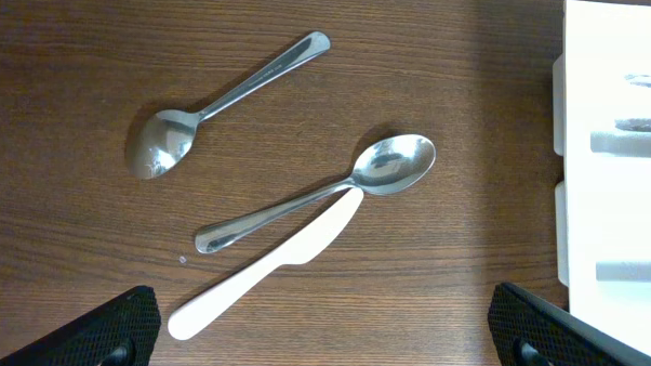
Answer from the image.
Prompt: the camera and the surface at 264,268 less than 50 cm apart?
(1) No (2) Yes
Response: 2

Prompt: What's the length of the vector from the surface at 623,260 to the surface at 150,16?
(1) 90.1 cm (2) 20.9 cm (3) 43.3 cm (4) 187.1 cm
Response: 3

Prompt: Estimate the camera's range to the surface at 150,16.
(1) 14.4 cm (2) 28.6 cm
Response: 2

